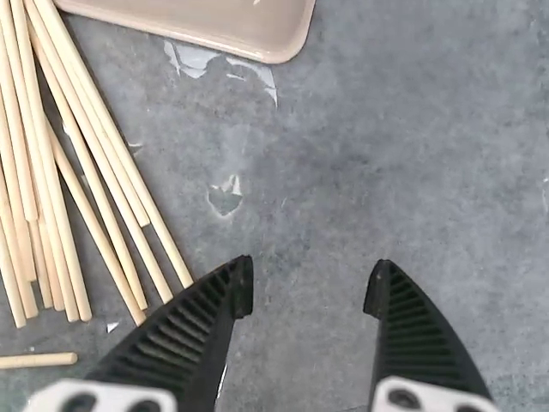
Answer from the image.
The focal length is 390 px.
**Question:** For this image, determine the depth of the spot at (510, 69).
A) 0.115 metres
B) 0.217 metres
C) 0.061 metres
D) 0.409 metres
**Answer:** B) 0.217 metres

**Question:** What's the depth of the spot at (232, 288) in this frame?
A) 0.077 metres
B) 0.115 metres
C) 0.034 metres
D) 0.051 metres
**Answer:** B) 0.115 metres

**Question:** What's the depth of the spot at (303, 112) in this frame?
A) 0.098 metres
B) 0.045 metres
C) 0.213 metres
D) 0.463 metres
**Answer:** C) 0.213 metres

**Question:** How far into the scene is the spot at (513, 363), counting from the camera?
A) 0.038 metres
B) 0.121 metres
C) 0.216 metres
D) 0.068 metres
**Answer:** C) 0.216 metres

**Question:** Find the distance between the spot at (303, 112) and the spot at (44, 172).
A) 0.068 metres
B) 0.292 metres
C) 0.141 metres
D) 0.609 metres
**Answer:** C) 0.141 metres

